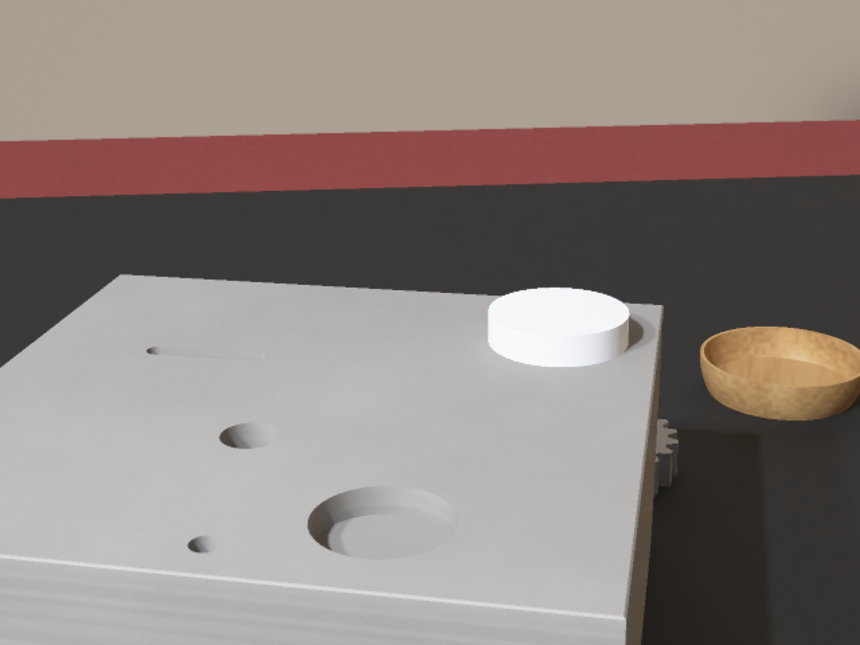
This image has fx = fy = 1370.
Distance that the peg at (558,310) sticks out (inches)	0.3
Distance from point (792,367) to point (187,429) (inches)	11.7
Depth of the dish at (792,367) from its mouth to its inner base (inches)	0.5
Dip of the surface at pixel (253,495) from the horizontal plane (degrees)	0
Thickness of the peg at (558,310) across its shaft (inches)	1.5
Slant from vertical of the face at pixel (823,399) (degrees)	10
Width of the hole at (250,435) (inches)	0.6
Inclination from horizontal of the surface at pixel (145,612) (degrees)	90
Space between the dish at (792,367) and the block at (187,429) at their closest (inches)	3.9
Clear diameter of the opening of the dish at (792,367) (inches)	2.3
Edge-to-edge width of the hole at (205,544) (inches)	0.3
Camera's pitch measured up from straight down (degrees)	69
